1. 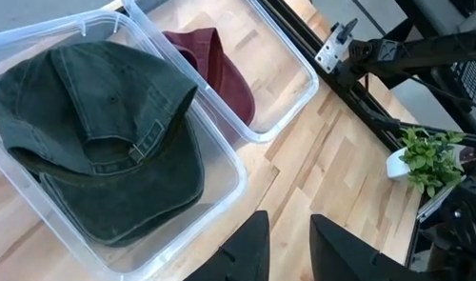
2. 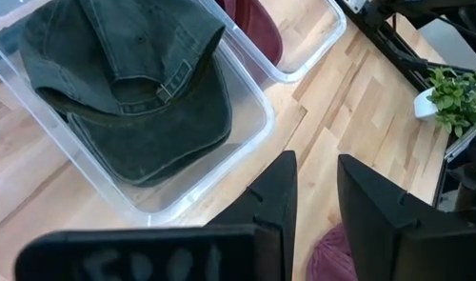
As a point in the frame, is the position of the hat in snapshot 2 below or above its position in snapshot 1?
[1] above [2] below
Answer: [1]
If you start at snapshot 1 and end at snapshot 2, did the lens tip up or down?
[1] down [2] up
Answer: [1]
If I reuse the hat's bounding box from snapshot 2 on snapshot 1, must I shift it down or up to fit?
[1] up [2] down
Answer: [2]
